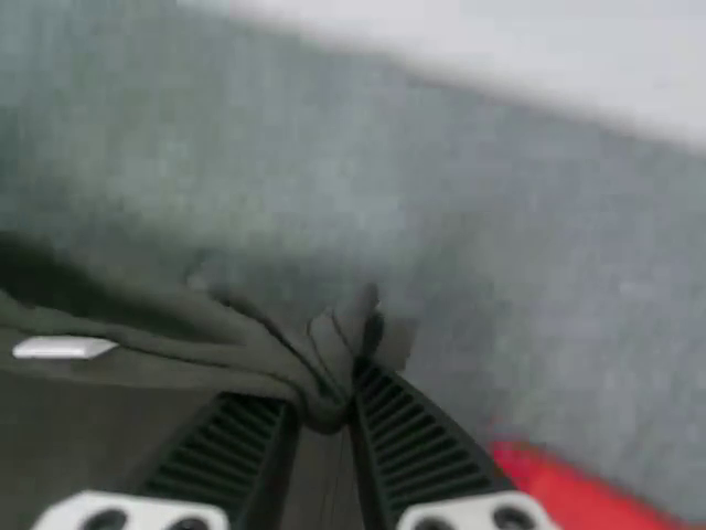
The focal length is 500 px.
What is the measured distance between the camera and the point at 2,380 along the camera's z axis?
0.197m

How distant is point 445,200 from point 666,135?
7.68 inches

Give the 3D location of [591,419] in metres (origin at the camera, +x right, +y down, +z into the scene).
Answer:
(0.124, 0.084, 0.272)

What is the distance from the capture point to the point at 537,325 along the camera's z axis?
28.2 cm

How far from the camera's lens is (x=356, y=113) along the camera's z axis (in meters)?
0.300

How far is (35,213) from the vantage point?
0.757ft

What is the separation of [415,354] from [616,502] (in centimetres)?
12.1

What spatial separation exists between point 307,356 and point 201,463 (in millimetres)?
39

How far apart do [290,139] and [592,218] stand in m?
0.197

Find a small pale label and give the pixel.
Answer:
(61, 348)

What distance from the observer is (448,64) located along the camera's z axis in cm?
33.4

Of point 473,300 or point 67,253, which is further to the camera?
point 473,300

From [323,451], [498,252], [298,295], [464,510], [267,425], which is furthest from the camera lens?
[498,252]

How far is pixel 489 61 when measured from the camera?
0.337 meters

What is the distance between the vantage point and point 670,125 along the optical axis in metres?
0.360

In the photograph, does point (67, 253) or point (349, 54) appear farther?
point (349, 54)

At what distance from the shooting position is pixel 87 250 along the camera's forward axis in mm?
228

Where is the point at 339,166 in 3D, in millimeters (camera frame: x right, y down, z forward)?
(-14, -57, 284)
